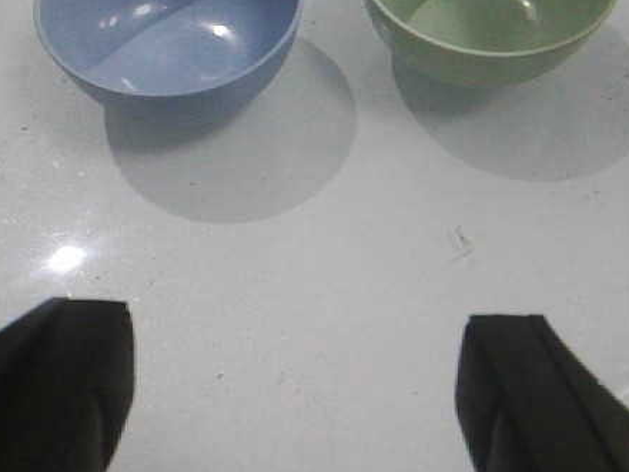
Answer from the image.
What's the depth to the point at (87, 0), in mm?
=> Close to 379 millimeters.
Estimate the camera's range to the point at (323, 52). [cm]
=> Roughly 40.5 centimeters.
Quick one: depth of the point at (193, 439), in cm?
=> The point at (193, 439) sits about 30.2 centimeters away.
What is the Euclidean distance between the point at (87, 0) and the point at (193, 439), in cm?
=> Just about 24.0 centimeters.
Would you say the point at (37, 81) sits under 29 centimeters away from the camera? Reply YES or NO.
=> NO
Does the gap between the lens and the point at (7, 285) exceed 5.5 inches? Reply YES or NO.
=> YES
